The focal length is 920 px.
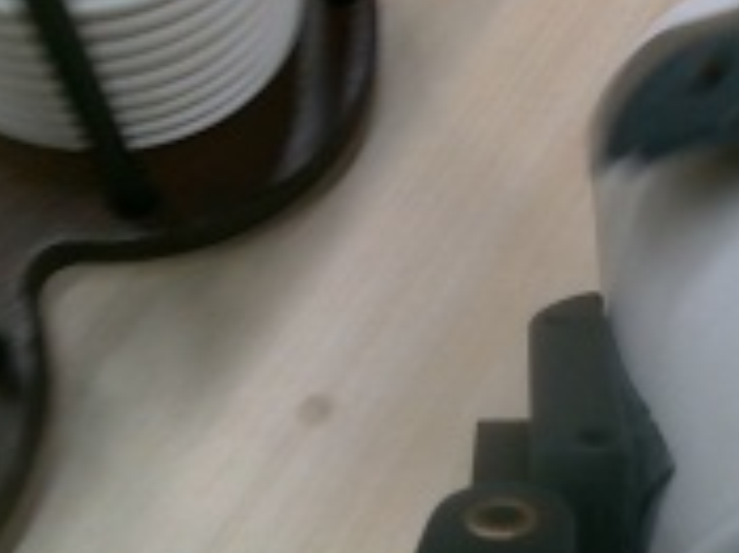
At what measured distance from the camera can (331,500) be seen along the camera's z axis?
178 mm

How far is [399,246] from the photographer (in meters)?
0.197

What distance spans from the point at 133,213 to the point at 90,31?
41 millimetres

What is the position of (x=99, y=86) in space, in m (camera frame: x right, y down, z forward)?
(-0.040, -0.029, 0.150)

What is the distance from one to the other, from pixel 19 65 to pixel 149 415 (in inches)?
2.59

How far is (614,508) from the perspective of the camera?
0.069 meters

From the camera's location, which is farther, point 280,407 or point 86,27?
point 280,407

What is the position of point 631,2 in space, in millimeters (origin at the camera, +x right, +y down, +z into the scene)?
(66, -69, 224)

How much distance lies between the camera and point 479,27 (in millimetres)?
219

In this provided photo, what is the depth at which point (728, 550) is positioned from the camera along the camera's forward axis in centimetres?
6.2

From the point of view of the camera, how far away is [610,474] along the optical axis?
0.070 meters

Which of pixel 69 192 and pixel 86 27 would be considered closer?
pixel 86 27

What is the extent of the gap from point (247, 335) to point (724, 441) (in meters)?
0.132

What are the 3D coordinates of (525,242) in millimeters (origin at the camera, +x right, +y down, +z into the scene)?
(35, -7, 199)

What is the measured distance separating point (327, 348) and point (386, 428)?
0.020m

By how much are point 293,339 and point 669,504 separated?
0.411 feet

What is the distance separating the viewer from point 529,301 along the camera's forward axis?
0.635ft

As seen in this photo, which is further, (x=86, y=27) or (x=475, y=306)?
(x=475, y=306)

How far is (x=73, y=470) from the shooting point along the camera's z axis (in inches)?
7.04

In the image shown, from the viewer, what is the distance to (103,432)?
0.595 ft

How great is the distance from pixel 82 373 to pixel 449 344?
0.071 metres
